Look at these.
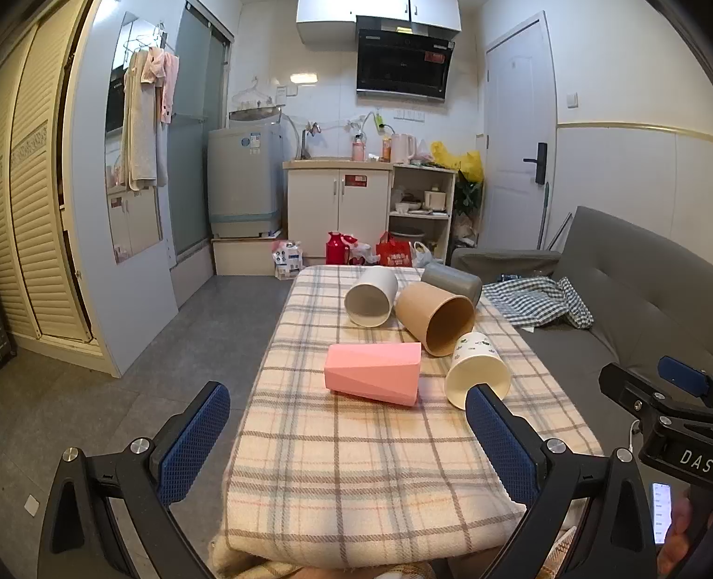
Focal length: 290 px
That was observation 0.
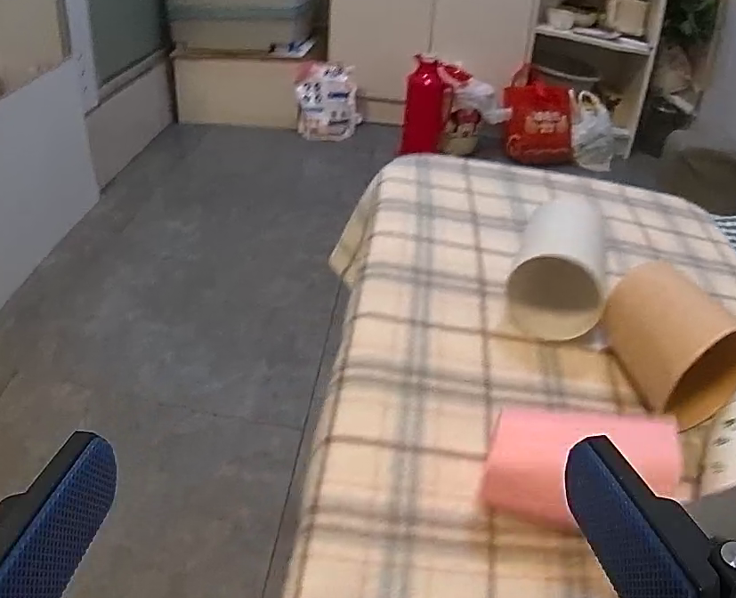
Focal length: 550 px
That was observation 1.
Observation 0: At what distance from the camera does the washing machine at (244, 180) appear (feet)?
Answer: 5.6 ft
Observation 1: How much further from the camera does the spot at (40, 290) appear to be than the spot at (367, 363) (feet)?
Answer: 2.5 ft
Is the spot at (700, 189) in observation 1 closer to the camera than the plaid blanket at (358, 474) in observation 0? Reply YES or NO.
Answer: NO
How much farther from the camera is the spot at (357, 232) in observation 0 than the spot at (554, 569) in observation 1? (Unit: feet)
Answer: 5.7 ft
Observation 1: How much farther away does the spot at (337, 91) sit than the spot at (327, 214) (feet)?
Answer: 0.9 ft
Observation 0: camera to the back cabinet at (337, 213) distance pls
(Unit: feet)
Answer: 6.3 ft
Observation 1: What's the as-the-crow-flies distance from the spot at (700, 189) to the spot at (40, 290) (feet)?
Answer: 4.8 ft
